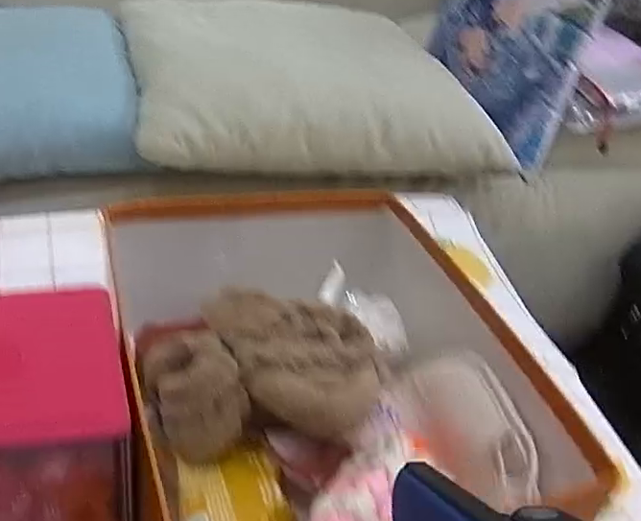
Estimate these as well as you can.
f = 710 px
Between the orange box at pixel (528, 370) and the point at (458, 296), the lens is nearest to the orange box at pixel (528, 370).
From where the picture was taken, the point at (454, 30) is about 108.9cm away.
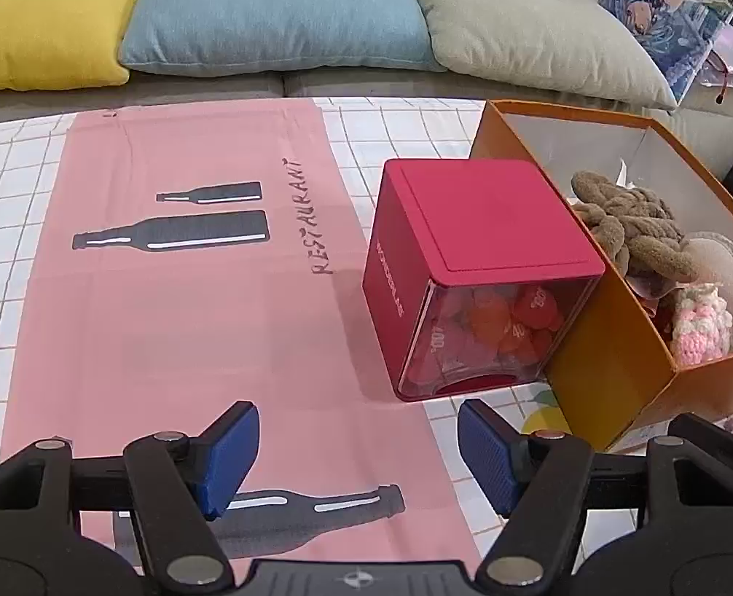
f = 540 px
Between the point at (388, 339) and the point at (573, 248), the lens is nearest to the point at (573, 248).
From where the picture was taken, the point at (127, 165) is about 51.9cm away.
